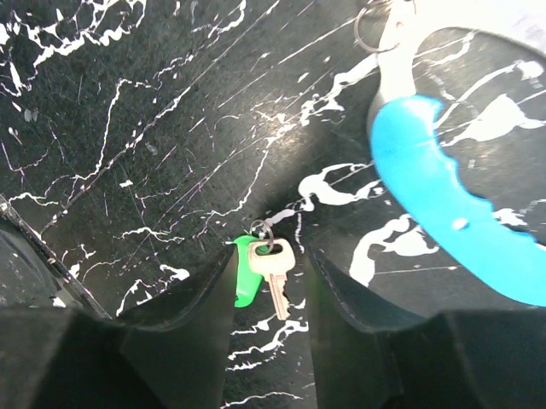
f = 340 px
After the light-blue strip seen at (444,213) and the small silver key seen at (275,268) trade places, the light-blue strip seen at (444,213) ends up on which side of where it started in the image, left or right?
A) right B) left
B
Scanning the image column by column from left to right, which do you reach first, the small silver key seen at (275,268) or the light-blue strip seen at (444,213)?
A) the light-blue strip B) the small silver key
B
